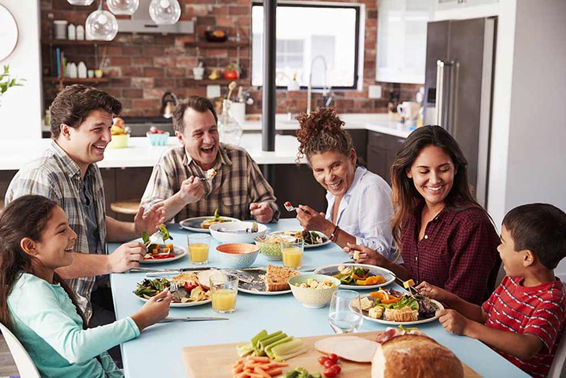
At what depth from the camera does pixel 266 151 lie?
4.68m

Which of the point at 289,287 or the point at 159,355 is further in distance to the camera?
the point at 289,287

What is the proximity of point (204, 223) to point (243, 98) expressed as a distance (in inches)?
167

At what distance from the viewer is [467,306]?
2.18 m

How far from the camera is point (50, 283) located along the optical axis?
6.57ft

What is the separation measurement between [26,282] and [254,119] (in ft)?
17.9

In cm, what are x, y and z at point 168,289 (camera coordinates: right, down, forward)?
(-34, 29, 205)

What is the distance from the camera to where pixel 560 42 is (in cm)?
476

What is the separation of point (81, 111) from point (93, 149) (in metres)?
0.15

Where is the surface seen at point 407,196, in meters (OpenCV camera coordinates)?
(0.47, 0.03, 2.62)

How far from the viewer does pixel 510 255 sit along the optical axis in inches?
80.3

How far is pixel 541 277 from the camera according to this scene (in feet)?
6.61

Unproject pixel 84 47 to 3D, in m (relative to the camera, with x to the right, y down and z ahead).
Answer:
(-1.94, -1.39, 6.82)

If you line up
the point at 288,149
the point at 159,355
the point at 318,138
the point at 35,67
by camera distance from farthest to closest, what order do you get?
the point at 35,67 → the point at 288,149 → the point at 318,138 → the point at 159,355

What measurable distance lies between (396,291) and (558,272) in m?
3.17

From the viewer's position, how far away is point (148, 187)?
330cm

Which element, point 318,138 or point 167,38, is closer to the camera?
point 318,138

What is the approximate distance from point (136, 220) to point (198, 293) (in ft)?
2.93

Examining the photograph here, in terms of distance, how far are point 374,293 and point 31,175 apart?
1306mm

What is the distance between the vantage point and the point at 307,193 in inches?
193

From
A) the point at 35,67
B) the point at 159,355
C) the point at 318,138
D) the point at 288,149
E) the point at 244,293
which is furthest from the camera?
the point at 35,67

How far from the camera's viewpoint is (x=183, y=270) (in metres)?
2.39

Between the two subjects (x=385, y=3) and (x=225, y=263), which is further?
(x=385, y=3)
